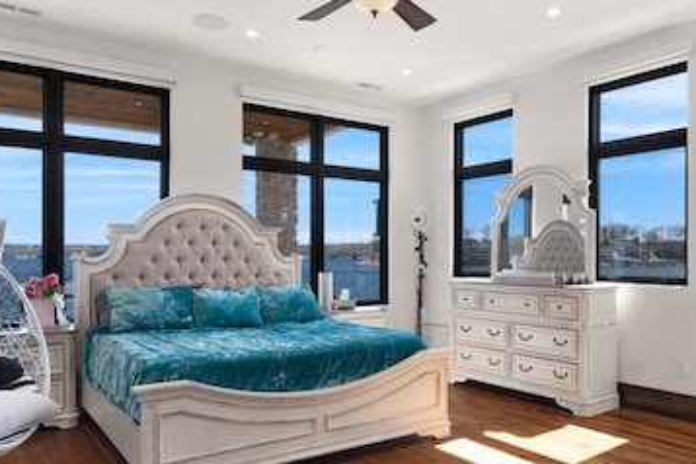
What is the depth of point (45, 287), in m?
4.043
